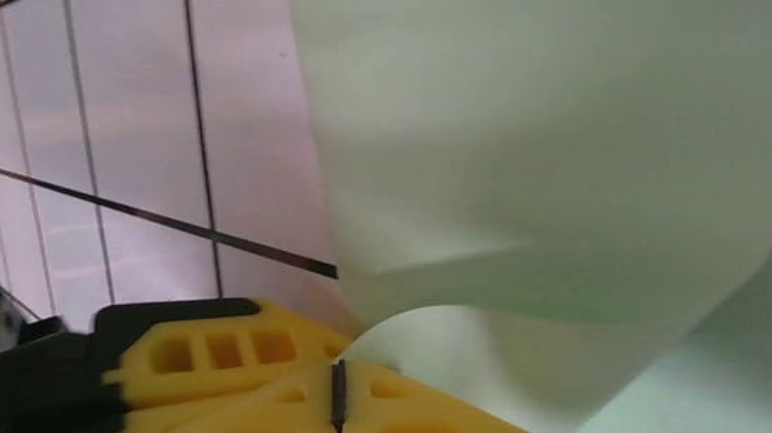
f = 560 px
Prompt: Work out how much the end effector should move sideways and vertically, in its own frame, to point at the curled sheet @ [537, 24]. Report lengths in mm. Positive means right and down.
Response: [+35, -54]

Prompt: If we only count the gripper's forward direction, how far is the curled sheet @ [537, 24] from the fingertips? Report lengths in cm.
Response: 3.3

